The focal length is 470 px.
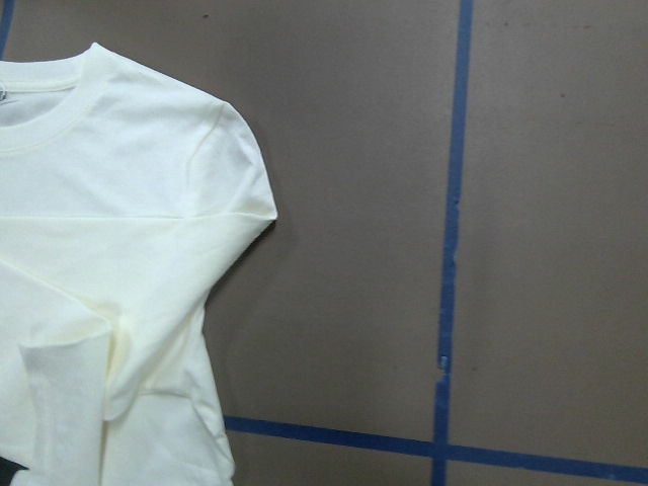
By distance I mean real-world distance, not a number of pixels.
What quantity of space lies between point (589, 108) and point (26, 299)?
456mm

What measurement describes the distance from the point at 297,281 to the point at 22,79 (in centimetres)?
30.0

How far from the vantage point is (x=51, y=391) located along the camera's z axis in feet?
1.118

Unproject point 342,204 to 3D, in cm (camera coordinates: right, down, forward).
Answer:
(1.3, -2.9, 35.6)

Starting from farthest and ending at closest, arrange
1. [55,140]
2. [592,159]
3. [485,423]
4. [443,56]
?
[55,140] > [443,56] > [592,159] > [485,423]

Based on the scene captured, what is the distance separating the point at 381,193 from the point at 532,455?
0.208m

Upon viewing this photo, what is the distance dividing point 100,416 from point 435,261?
264mm

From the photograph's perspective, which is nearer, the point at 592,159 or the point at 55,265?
the point at 592,159

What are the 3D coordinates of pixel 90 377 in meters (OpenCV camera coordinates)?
(-0.162, 0.094, 0.323)

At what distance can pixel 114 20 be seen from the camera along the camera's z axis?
0.404m

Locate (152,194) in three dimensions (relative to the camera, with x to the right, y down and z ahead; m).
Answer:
(-0.138, -0.037, 0.375)

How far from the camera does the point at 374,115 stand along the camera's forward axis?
0.365 m

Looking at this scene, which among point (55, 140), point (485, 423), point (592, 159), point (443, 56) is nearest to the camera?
point (485, 423)

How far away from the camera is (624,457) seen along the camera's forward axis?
1.010 ft

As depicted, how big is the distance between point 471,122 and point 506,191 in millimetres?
60

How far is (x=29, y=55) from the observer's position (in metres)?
0.408

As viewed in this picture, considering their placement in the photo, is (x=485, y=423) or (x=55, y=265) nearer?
(x=485, y=423)

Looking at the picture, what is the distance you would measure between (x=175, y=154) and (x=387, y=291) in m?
0.201

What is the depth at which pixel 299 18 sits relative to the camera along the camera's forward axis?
386 mm

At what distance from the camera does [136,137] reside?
1.259ft

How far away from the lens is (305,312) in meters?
0.346

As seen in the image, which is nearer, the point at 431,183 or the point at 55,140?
the point at 431,183

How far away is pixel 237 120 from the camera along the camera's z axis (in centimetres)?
37.2
